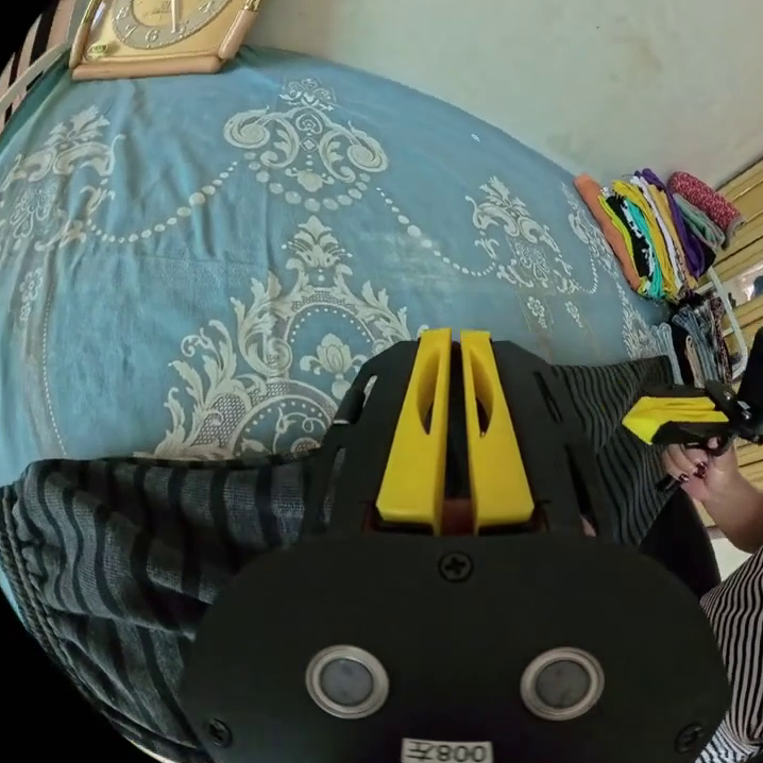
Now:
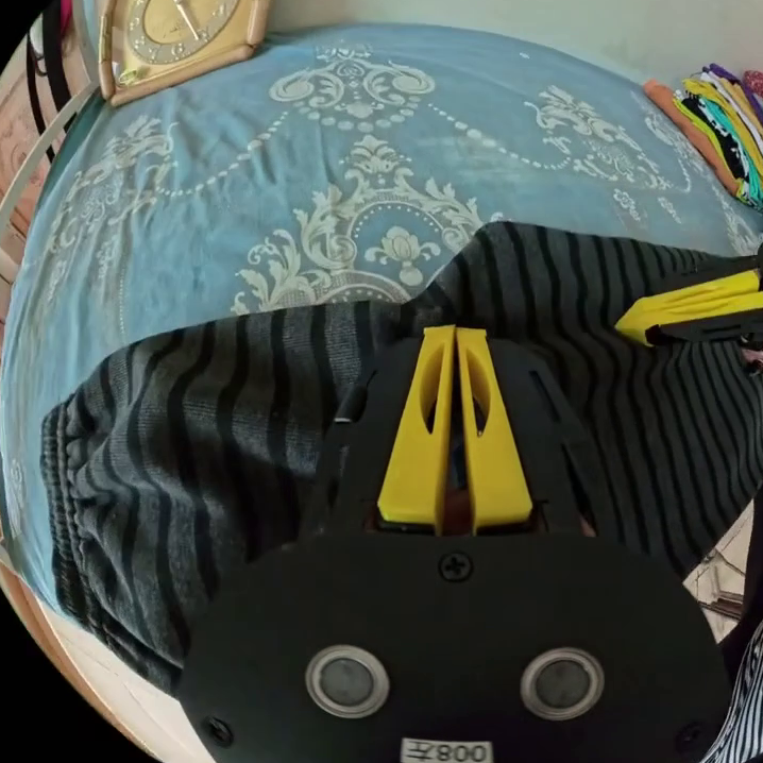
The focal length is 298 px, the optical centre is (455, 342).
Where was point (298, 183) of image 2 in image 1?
[237, 263]
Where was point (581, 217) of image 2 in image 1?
[497, 326]
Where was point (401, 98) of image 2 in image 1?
[352, 174]
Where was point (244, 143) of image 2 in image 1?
[187, 193]
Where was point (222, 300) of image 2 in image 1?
[154, 392]
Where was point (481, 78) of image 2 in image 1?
[431, 161]
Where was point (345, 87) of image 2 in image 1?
[300, 146]
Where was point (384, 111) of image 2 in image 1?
[333, 187]
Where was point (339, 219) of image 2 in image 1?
[276, 319]
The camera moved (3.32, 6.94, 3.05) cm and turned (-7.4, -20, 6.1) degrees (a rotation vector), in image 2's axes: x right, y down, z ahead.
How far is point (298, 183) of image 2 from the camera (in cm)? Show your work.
In image 1: (237, 263)
Lens distortion: too large to triangulate
Depth ≈ 25.2 cm
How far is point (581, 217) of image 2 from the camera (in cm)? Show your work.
In image 1: (497, 326)
Lens distortion: too large to triangulate
Depth ≈ 32.4 cm
